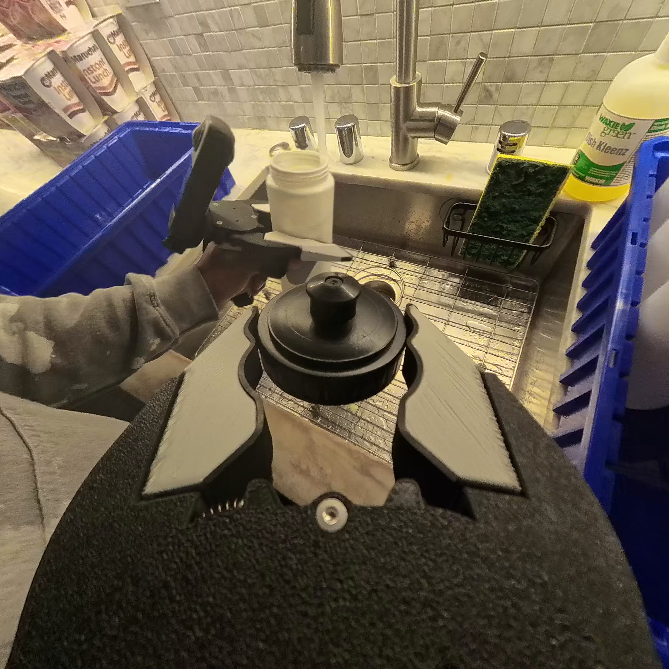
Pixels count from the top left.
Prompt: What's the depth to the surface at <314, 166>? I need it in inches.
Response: 11.6 inches from the camera.

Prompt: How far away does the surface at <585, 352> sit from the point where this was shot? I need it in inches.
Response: About 10.5 inches from the camera.

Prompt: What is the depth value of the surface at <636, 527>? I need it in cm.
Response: 23.4 centimeters.

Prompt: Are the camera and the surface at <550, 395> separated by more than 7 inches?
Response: yep

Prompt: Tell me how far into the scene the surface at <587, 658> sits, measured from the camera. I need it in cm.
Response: Roughly 3.7 centimeters.

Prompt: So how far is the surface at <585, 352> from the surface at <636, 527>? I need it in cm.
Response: roughly 14.8 centimeters

